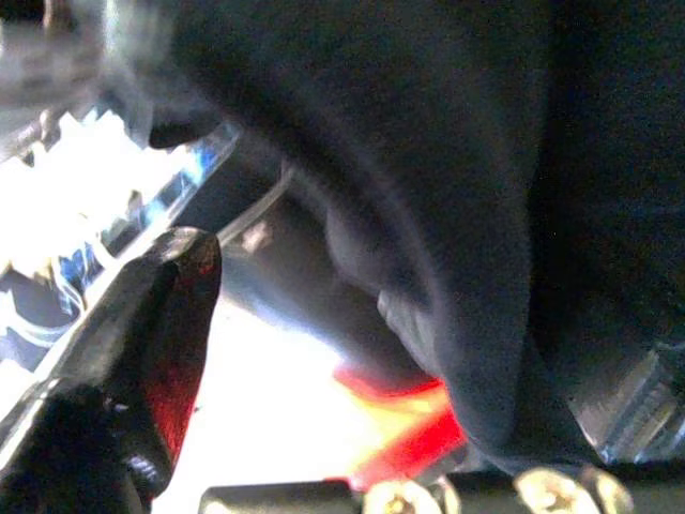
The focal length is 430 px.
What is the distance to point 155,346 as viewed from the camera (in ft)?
0.213

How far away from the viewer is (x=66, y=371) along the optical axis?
5.7 cm

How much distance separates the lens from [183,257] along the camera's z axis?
0.257 feet

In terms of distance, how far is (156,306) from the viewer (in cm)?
6.7

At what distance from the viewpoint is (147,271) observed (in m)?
0.071

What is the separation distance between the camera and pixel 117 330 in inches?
2.42

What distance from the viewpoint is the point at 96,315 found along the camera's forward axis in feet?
0.210

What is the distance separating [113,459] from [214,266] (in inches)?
1.65

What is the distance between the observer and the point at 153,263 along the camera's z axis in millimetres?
74

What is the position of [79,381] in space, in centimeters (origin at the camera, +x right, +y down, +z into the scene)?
(-3.5, 1.7, 5.7)

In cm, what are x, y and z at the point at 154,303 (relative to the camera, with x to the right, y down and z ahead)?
(-2.9, 0.8, 6.6)

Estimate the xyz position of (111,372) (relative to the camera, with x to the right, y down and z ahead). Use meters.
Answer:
(-0.031, 0.016, 0.058)

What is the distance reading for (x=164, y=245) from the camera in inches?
3.24
